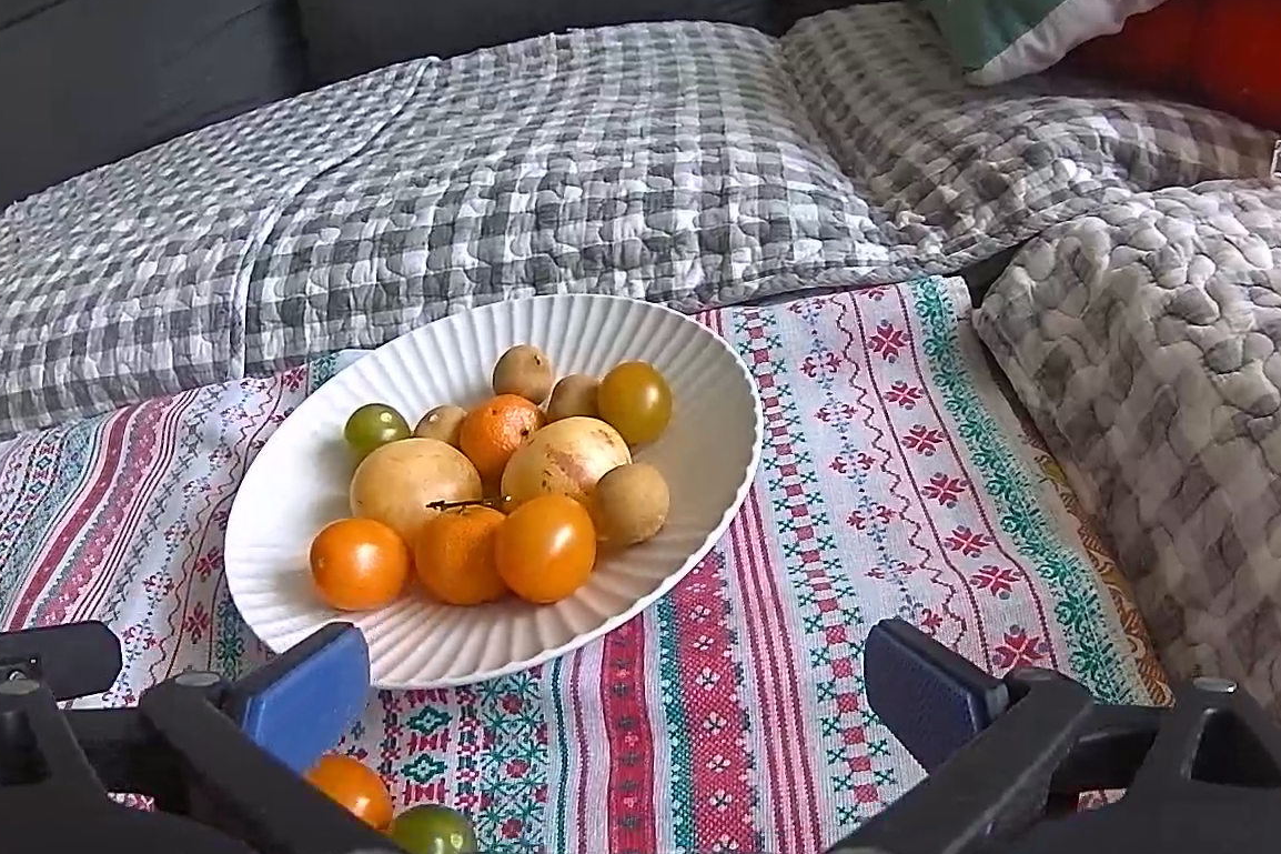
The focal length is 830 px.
The depth at the round brown fruit at (632, 503) is 26.4 cm.
The depth at the white ribbed plate at (422, 643) is 25.7 cm.
The depth at the green tomato at (434, 833) is 20.9 cm.
Width-wise, the round brown fruit at (632, 503) comes in at 2.4 cm.
From the green tomato at (434, 833) to the white ribbed plate at (422, 643) it is 6.6 cm.
